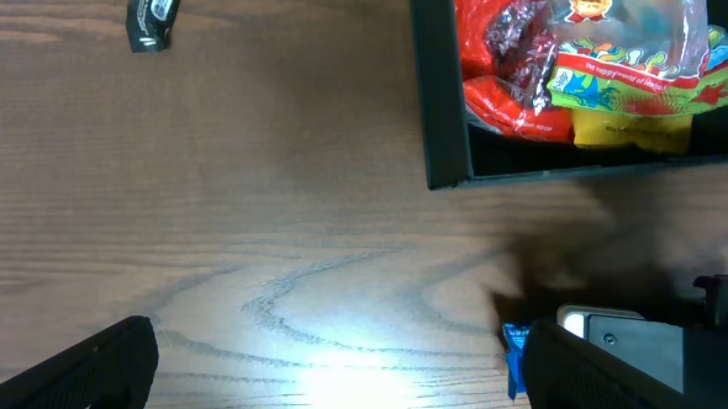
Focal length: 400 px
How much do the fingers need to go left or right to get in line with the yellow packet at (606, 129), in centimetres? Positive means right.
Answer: 17.6
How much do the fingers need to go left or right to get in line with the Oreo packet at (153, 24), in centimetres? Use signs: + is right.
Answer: -13.0
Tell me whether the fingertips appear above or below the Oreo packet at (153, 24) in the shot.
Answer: below
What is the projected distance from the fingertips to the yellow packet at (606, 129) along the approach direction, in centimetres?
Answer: 18.2
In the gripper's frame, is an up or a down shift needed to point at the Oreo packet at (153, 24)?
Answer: up
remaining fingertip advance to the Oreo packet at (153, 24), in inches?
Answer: 9.4
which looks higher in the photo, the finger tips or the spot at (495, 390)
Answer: the finger tips
